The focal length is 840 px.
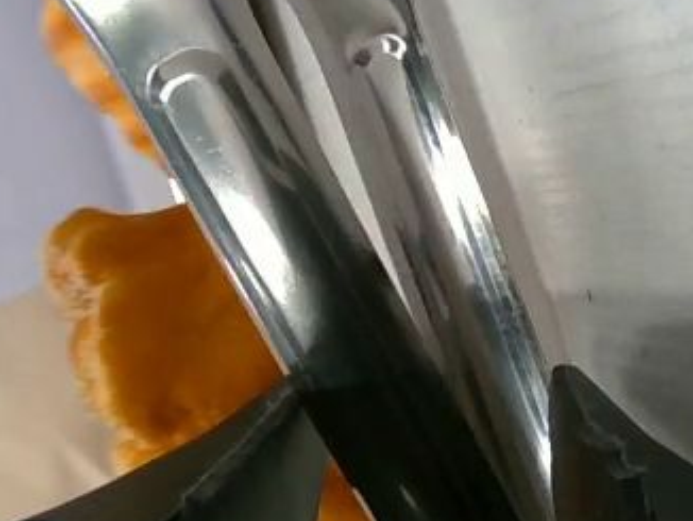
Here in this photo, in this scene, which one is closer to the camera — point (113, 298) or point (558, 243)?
point (558, 243)

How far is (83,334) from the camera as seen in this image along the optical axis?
31.4cm

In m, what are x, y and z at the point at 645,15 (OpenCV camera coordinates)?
(0.038, -0.032, 0.103)

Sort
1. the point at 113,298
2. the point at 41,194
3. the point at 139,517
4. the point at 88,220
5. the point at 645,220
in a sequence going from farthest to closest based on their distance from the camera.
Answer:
the point at 41,194 > the point at 88,220 > the point at 113,298 > the point at 645,220 > the point at 139,517

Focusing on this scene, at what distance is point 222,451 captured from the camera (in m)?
0.10

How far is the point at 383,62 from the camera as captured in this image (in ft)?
0.48

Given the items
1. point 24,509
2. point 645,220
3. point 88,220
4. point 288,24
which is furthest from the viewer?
point 24,509

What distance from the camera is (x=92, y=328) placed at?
1.020 ft

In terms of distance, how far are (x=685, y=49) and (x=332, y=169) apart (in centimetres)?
6.3

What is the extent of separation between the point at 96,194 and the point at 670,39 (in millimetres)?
943

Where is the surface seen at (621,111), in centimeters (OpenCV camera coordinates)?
(3.9, -2.1, 11.4)

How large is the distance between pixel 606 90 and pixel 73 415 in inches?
17.54

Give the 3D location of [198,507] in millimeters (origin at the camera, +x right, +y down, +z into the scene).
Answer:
(-14, 25, 85)

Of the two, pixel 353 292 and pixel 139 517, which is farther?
pixel 353 292

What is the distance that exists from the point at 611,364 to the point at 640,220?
0.107ft

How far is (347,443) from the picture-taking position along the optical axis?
138 millimetres

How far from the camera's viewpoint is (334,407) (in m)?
0.14

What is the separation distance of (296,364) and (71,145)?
2.970ft

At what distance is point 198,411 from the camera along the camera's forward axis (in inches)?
12.51

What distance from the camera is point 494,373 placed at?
0.493 feet

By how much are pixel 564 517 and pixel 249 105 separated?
0.08m

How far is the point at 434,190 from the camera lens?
14.9cm
